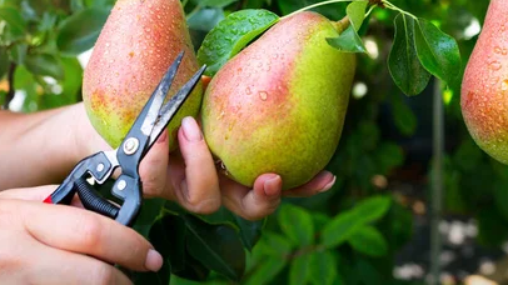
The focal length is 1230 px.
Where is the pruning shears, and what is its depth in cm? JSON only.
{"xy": [125, 155], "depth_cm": 66.6}
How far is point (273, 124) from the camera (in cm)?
65.0
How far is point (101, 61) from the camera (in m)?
0.69
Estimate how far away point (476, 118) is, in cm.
64.8
